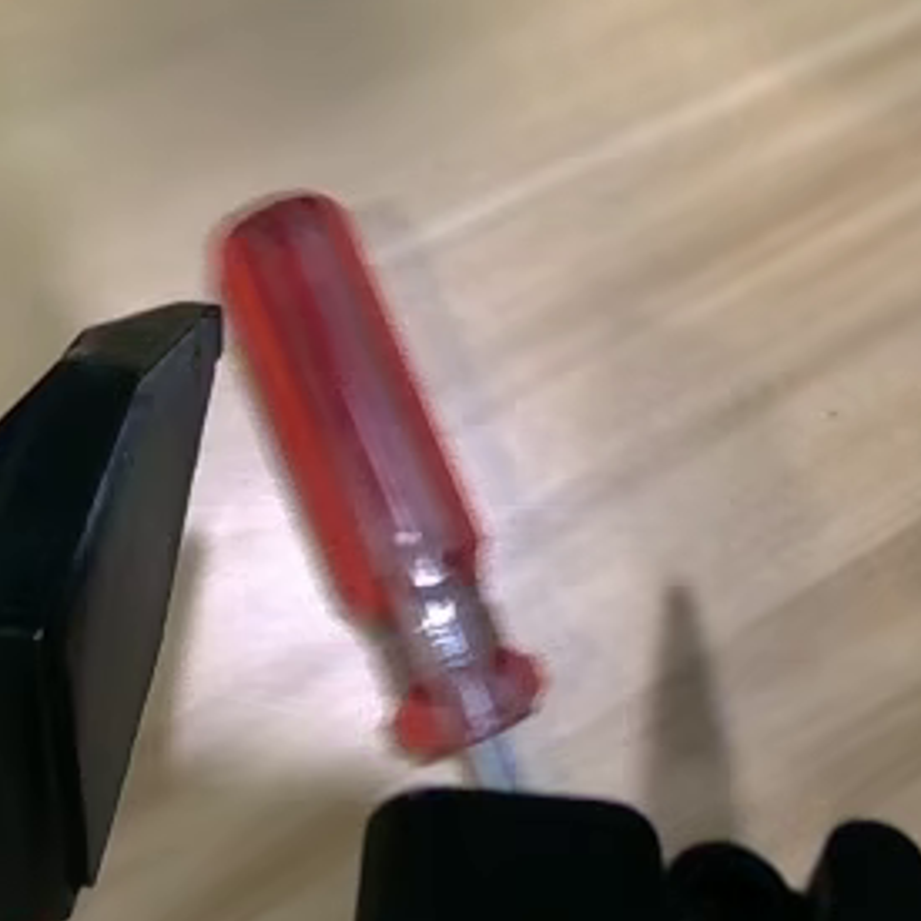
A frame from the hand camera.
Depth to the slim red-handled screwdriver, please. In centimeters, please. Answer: 19.0
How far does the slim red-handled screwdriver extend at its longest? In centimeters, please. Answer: 8.6
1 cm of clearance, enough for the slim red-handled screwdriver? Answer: No.
